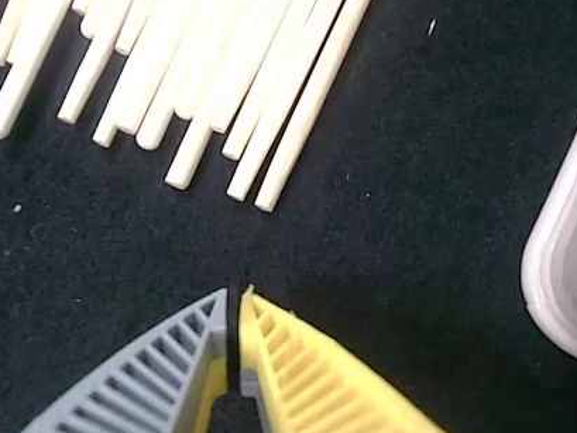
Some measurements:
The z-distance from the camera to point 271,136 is 16 centimetres.
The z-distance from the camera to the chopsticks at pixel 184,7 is 16 centimetres.
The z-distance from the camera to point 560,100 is 16 centimetres.
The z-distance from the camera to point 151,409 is 10 centimetres.
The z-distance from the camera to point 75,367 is 15 centimetres.
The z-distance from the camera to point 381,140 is 16 centimetres.
